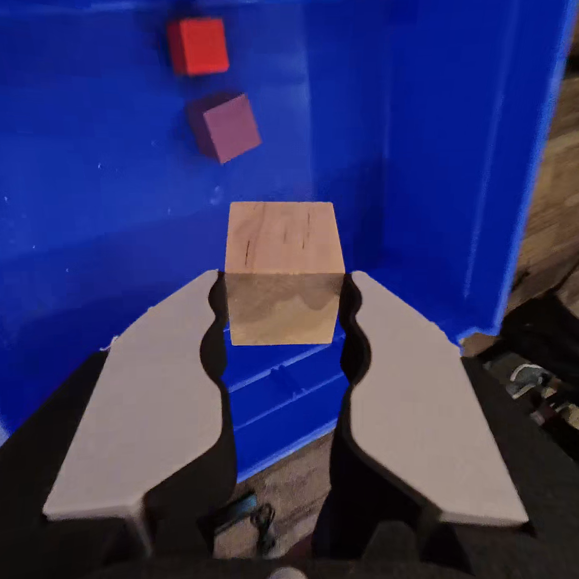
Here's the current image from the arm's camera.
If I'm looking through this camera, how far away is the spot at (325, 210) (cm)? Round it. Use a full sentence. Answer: Measured from the camera, the spot at (325, 210) is 15 cm away.
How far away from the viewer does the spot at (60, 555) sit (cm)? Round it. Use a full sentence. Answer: The spot at (60, 555) is at a depth of 5 cm.
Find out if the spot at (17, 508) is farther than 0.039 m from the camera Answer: Yes
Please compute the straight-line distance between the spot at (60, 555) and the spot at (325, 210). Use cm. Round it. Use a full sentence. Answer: The spot at (60, 555) and the spot at (325, 210) sit about 13 cm from each other.
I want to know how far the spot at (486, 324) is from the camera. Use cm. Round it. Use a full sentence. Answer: Measured from the camera, the spot at (486, 324) is 28 cm away.
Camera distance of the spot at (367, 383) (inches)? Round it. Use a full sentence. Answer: The depth of the spot at (367, 383) is 3 in.
